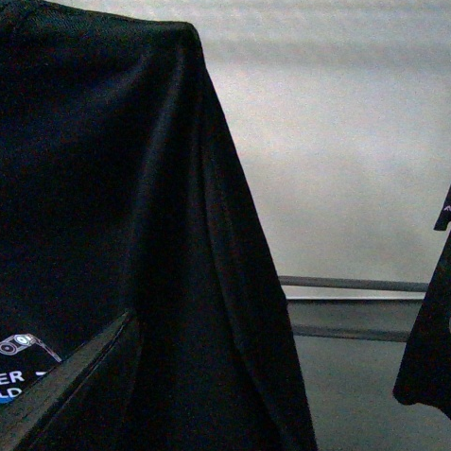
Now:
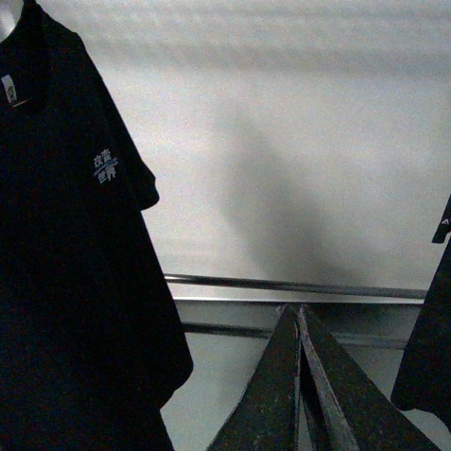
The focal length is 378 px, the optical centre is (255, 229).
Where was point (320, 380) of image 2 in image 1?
on the gripper
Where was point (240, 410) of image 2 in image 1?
on the gripper
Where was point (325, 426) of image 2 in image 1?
on the gripper
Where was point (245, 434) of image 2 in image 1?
on the gripper
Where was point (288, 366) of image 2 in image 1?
on the gripper
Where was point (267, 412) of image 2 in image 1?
on the gripper
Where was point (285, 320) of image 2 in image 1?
on the gripper
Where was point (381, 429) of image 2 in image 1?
on the gripper
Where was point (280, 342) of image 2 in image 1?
on the gripper
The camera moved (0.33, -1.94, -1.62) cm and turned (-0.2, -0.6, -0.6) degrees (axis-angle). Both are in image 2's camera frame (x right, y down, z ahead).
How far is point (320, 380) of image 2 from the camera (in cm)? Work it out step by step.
In image 1: it moves with the camera, so can't triangulate
Depth ≈ 7.3 cm
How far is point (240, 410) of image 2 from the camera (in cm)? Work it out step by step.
In image 1: it moves with the camera, so can't triangulate
Depth ≈ 6.5 cm
